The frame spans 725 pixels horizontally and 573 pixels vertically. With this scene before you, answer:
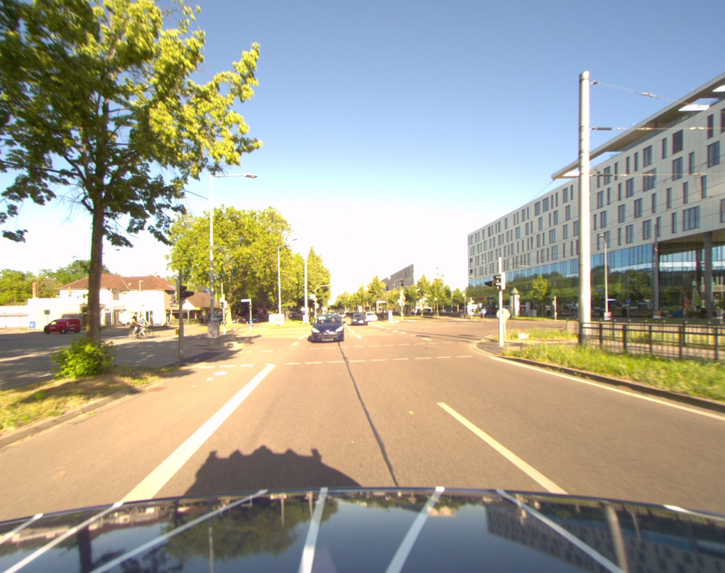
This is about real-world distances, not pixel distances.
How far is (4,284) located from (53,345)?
8401cm

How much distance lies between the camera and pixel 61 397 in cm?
580

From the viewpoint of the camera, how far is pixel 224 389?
24.7 ft

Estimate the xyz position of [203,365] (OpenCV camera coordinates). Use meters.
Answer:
(-5.79, 2.82, 11.56)

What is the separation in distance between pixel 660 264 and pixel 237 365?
205 feet

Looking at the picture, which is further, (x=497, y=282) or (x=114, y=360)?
(x=497, y=282)

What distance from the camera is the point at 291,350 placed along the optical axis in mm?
15427

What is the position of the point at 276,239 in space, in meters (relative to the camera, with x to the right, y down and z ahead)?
(-11.01, -5.85, 42.58)

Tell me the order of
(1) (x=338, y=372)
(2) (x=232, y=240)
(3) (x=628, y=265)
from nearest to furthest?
(1) (x=338, y=372) → (2) (x=232, y=240) → (3) (x=628, y=265)

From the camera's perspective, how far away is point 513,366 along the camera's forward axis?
991 centimetres

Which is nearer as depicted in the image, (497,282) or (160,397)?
(160,397)

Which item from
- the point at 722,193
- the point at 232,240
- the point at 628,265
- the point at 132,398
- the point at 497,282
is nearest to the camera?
the point at 132,398

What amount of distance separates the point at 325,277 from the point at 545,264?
49.8 metres

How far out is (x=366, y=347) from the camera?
15875 mm

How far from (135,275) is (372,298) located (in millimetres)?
47910

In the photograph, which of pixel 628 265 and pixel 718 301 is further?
pixel 628 265

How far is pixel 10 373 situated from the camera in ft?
29.7

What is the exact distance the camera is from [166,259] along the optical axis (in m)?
38.7

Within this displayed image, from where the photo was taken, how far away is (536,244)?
265 ft

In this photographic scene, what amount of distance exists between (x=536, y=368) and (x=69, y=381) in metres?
10.9

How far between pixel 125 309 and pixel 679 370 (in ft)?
232

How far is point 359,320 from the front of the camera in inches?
1582

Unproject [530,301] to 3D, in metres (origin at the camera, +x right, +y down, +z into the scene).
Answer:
(36.69, 3.65, 80.95)
